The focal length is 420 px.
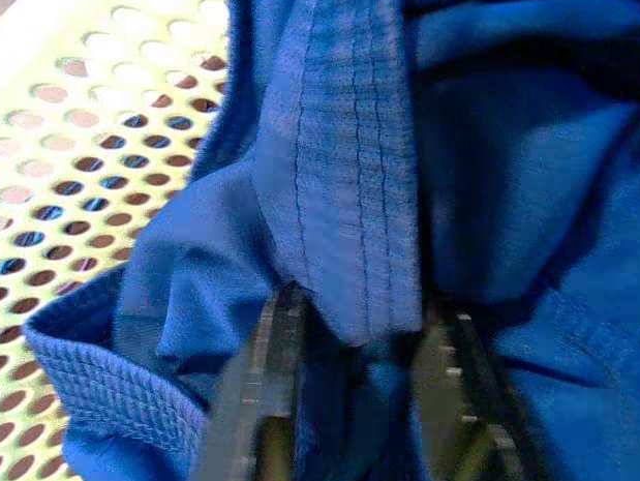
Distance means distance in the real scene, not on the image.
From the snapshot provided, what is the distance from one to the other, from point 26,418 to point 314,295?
121mm

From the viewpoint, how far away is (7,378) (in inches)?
5.41

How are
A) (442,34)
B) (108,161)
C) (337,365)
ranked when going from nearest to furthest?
(442,34) < (337,365) < (108,161)

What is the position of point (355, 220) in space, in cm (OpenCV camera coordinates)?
(0.6, -0.4, 7.7)

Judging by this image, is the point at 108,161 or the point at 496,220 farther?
the point at 108,161

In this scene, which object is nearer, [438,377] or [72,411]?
[438,377]

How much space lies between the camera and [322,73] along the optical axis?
72 mm

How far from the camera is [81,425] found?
0.404ft

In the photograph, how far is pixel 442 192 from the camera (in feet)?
0.258

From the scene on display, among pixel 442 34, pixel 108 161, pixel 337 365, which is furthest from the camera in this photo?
pixel 108 161

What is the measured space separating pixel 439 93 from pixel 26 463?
0.179m

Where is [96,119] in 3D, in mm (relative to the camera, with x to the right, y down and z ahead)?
(-68, -37, 127)

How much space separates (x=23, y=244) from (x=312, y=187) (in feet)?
0.340

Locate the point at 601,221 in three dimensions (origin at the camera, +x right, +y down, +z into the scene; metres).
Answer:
(0.059, -0.004, 0.086)

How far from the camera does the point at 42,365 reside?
0.122 meters

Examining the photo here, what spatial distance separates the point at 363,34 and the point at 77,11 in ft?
0.257

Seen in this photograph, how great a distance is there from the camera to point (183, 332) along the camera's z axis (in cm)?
10.7

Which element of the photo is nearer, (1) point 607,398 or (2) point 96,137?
(1) point 607,398

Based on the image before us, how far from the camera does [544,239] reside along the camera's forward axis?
8.4 centimetres

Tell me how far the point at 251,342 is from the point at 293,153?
0.118 feet

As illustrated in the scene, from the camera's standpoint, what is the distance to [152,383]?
4.29 inches

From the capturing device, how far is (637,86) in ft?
0.247

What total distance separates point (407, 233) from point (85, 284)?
0.109 metres
